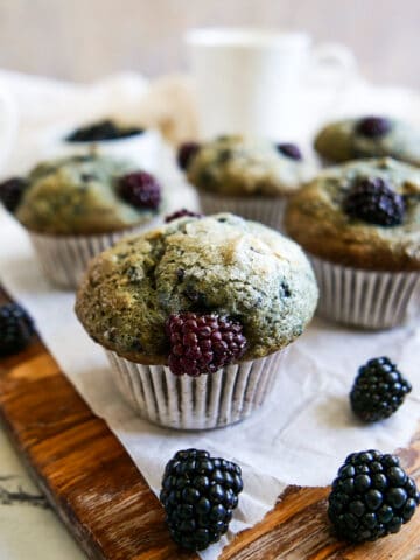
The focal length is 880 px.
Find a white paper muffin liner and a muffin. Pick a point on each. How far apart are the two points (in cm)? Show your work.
White paper muffin liner: at (197, 391), depth ~ 30.7 cm
Muffin: at (197, 316), depth ~ 28.2 cm
Gap in the image plane ~ 2.7 cm
Depth gap = 30.7 - 28.2 = 2.5 cm
Distance = sqrt(gap in the image plane**2 + depth gap**2) = sqrt(2.7**2 + 2.5**2) = 3.7 cm
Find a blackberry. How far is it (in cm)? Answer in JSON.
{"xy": [200, 497], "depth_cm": 26.1}
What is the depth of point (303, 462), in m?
0.298
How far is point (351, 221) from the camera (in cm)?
35.9
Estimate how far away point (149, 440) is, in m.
0.312
